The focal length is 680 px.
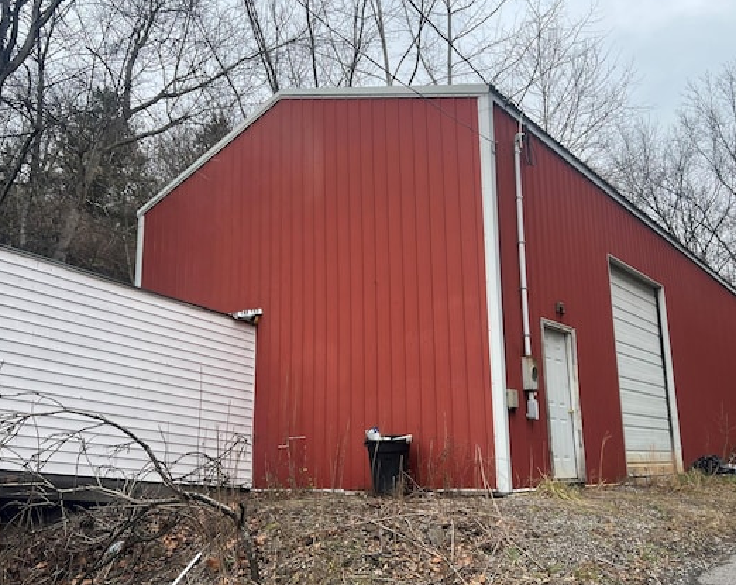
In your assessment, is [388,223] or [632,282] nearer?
[388,223]

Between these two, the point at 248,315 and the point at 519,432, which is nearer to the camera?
the point at 519,432

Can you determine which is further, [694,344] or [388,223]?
[694,344]

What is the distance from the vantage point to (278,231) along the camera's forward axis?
9031 millimetres

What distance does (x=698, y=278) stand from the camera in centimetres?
1412

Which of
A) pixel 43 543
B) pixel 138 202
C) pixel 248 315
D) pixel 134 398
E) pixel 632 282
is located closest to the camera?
pixel 43 543

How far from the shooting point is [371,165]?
8.47 metres

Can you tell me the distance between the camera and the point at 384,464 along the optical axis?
7077 millimetres

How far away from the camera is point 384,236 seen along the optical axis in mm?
8169

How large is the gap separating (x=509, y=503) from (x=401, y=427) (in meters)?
1.63

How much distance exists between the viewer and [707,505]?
293 inches

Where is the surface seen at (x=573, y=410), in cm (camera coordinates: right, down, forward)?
(258, 149, 860)

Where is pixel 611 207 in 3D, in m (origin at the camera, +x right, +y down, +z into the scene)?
(3.83, -1.33, 10.84)

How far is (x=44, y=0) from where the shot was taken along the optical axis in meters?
12.4

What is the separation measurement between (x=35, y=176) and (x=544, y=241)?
11382 mm

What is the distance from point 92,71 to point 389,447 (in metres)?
10.7

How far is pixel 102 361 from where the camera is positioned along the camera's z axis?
685 cm

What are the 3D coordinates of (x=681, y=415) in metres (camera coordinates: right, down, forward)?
(5.37, 2.10, 11.72)

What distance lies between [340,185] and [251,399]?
116 inches

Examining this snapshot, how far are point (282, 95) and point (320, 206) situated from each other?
186cm

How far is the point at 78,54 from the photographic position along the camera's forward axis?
13374 millimetres

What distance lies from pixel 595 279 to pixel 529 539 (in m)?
5.62

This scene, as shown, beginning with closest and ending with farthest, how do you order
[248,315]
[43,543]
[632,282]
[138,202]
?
[43,543], [248,315], [632,282], [138,202]
